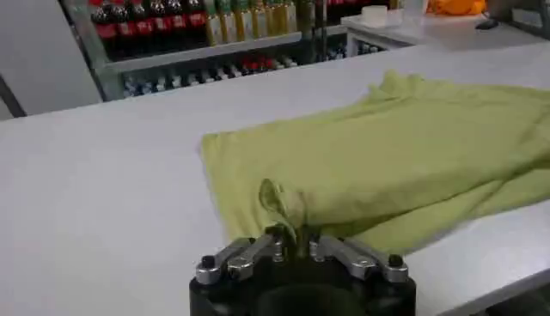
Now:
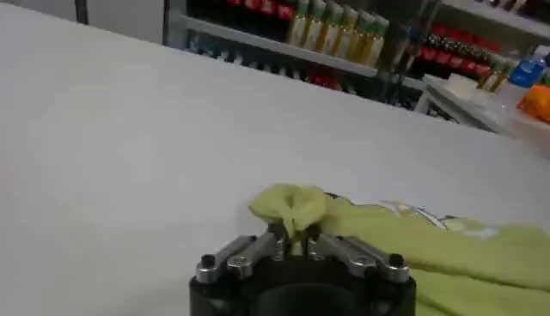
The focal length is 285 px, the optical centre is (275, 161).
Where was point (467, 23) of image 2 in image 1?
out of view
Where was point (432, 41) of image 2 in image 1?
out of view
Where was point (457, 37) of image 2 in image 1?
out of view
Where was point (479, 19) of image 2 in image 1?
out of view
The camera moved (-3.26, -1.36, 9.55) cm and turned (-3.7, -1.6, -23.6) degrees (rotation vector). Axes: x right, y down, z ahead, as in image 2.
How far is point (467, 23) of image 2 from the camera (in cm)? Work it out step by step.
In image 1: out of view, so can't triangulate
Depth ~ 128.7 cm
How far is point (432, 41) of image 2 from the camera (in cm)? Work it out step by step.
In image 1: out of view, so can't triangulate
Depth ~ 127.3 cm
